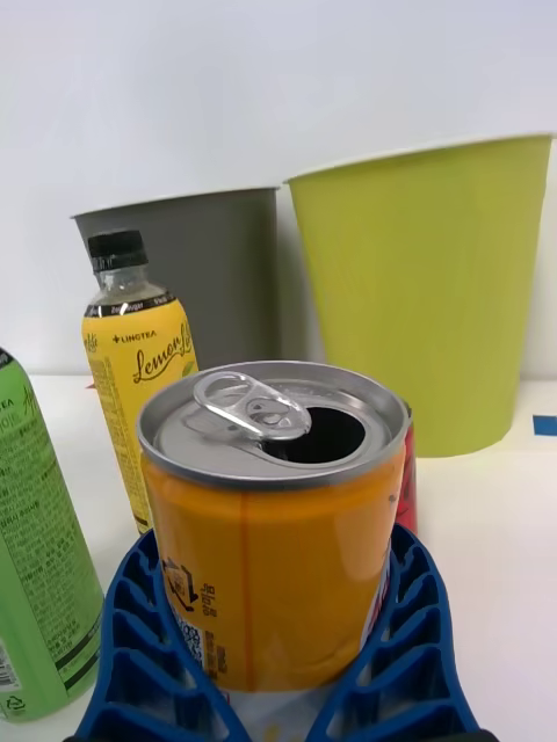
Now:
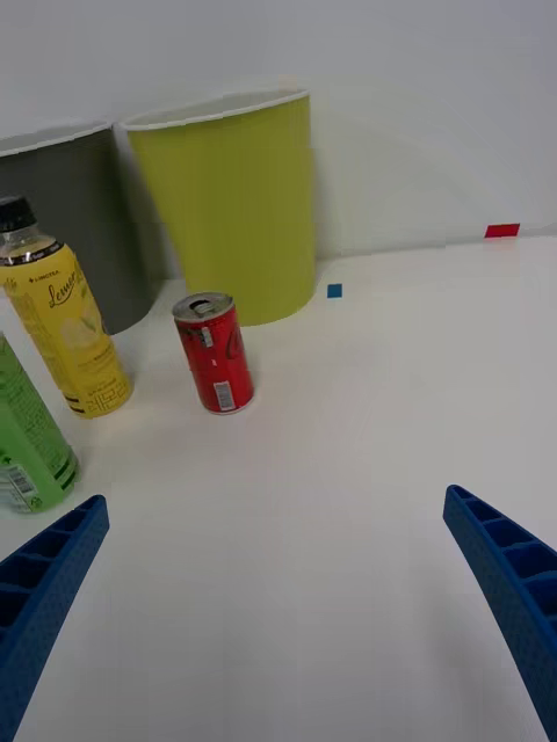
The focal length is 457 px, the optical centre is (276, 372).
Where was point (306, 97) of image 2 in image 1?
[548, 138]
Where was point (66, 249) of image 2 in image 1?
[176, 306]
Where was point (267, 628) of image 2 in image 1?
out of view
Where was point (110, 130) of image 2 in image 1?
[271, 192]
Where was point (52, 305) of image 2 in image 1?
[138, 379]
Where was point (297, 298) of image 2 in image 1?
[490, 427]
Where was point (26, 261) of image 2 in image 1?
[118, 313]
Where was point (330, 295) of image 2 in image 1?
[538, 430]
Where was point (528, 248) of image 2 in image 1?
out of view
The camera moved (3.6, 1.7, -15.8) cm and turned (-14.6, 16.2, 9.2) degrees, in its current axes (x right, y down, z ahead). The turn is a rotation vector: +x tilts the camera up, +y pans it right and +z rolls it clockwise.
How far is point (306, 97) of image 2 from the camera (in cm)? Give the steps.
Same point in image 1: (548, 138)
Lens distortion: small
Corrected for the turn = (548, 138) rotated by (14.6, -16.2, -9.2) degrees = (377, -30)
Disparity in y = -30 − 97 = -127 px
Pixels from centre = -30 − 372 = -402 px
Depth = (focal length × move down − pixels from centre × move ahead) ÷ disparity = (457 × 1.7 − (-402) × (-15.8)) ÷ (-127) = (776.9 − 6351.6) ÷ (-127) = -5574.7 ÷ (-127) = 43.9 cm
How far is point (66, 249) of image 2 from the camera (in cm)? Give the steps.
Same point in image 1: (176, 306)
Lens distortion: small
Corrected for the turn = (176, 306) rotated by (14.6, -16.2, -9.2) degrees = (-9, 196)
Disparity in x = -9 − 66 = -75 px
Pixels from centre = -9 − 276 = -285 px
Depth = (focal length × move right − pixels from centre × move ahead) ÷ disparity = (457 × 3.6 − (-285) × (-15.8)) ÷ (-75) = (1645.2 − 4503) ÷ (-75) = -2857.8 ÷ (-75) = 38.1 cm
